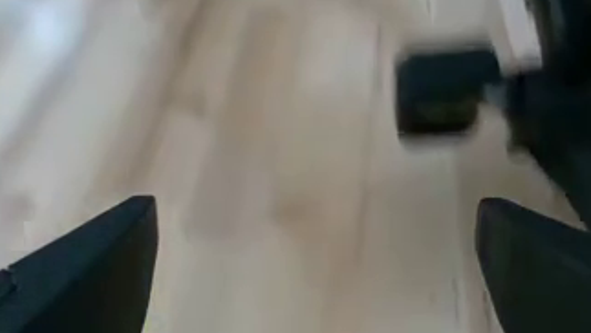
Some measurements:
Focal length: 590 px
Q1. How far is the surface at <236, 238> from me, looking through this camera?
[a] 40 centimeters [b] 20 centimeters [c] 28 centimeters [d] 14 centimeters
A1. c

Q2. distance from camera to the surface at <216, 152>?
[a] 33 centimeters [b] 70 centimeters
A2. a

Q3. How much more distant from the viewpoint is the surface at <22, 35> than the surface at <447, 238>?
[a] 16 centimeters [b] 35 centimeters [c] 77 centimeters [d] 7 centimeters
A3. a

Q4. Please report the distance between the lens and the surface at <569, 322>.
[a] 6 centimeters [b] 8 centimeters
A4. b

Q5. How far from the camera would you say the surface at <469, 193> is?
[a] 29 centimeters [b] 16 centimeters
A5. a

